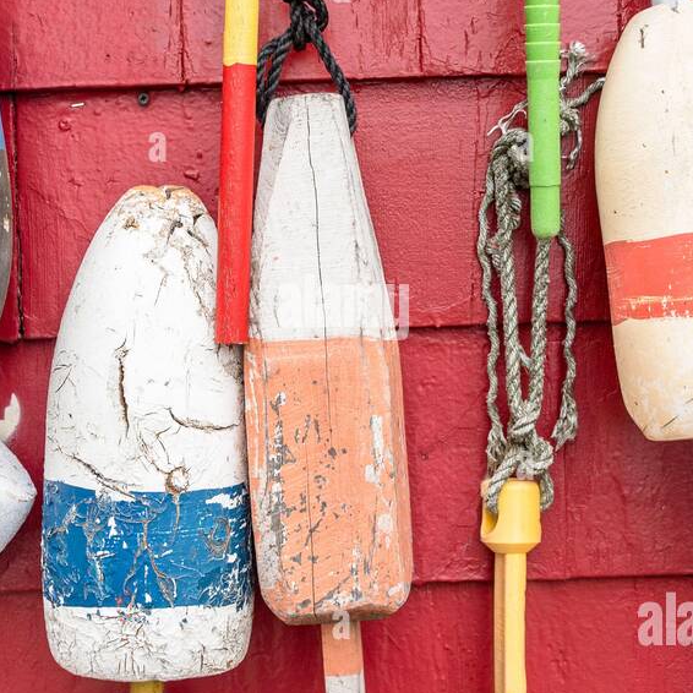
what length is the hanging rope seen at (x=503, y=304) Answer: 0.304m.
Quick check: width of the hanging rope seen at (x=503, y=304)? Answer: 0.057m.
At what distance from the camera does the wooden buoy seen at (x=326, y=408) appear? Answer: 0.816m.
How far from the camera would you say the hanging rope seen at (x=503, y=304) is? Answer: 0.873m.
